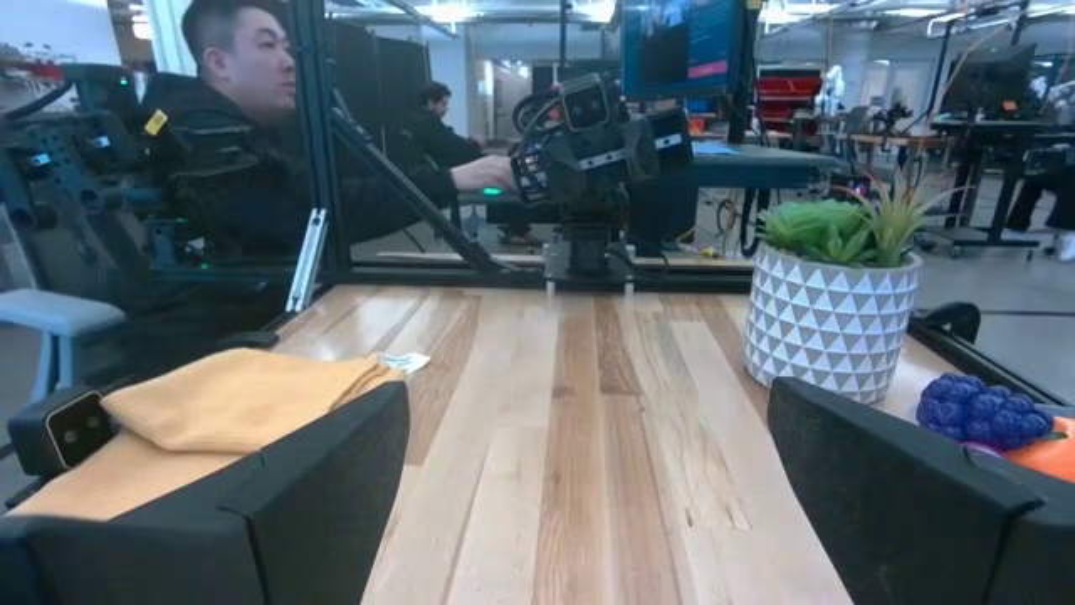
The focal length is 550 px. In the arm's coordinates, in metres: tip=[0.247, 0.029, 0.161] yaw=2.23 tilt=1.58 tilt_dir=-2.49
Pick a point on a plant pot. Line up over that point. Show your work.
Plant pot: at (830, 311)
Going straight down, the gripper lands: below the image
Offset right in the image ~ 0.231 m
Offset up in the image ~ 0.314 m
Image right, in the arm's axes = (cos(yaw), sin(yaw)) = (cos(2.23), sin(2.23)) = (-0.612, 0.790)
Image up, in the arm's axes = (-sin(yaw), cos(yaw)) = (-0.790, -0.612)
Move = offset right * image right + offset up * image up = 0.231 * (-0.612, 0.790) + 0.314 * (-0.790, -0.612) = (-0.389, -0.010) m
Goal = tip + move = (0.247, 0.029) + (-0.389, -0.010) = (-0.142, 0.019) m
Length of the move = sqrt((-0.389)**2 + (-0.010)**2) = 0.389 m
Lined up already (within 0.02 m)? 0.389 >= 0.02, so no
